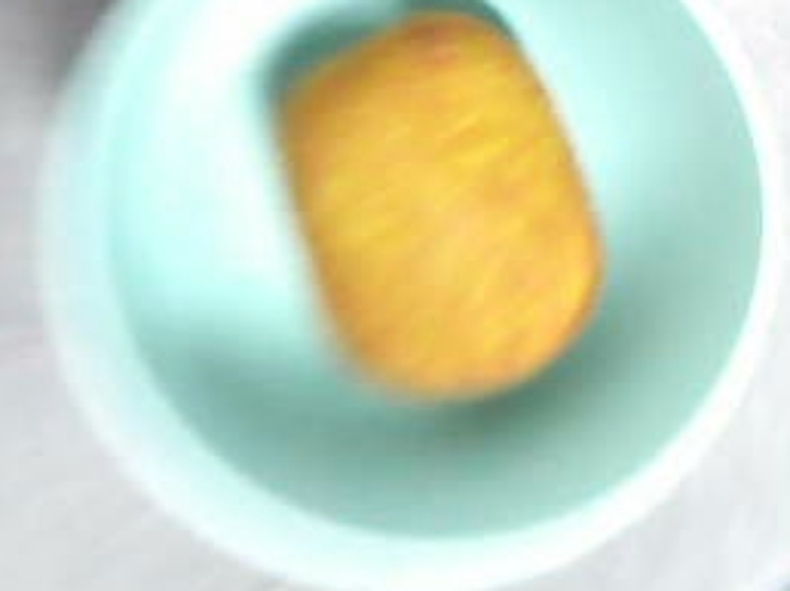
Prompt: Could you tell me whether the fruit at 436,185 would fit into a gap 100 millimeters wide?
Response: Yes

